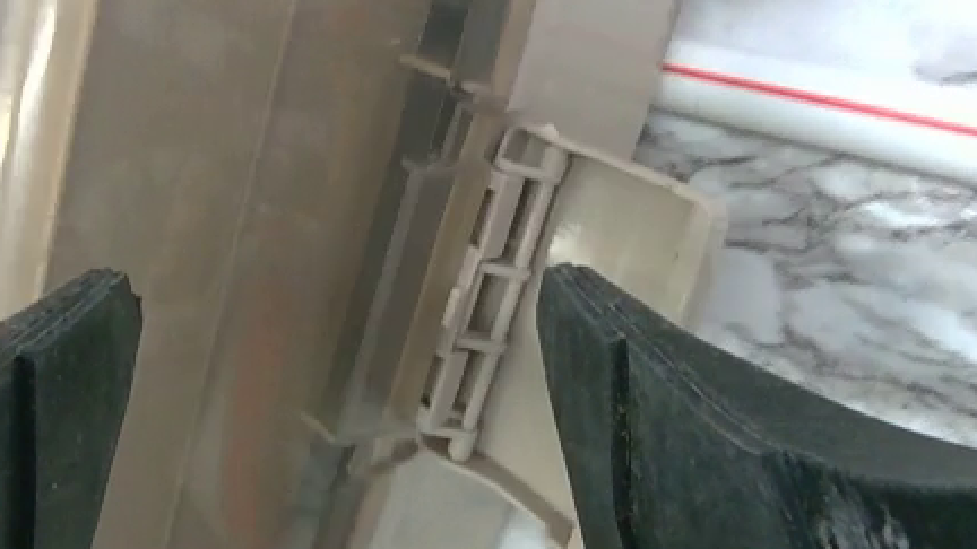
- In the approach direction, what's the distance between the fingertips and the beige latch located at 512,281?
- 1.4 inches.
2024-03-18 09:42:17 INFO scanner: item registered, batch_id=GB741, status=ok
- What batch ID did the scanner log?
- GB741
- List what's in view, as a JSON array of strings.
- ["clear plastic container", "beige hinged latch", "white tube-like item with a red stripe", "marble-patterned surface", "dark gripper fingers"]
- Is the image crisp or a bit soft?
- A bit soft and blurry
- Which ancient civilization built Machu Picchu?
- The Inca
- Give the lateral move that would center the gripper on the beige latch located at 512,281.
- Right: 1.6 inches.
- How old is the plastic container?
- Can't tell its age from a photo.
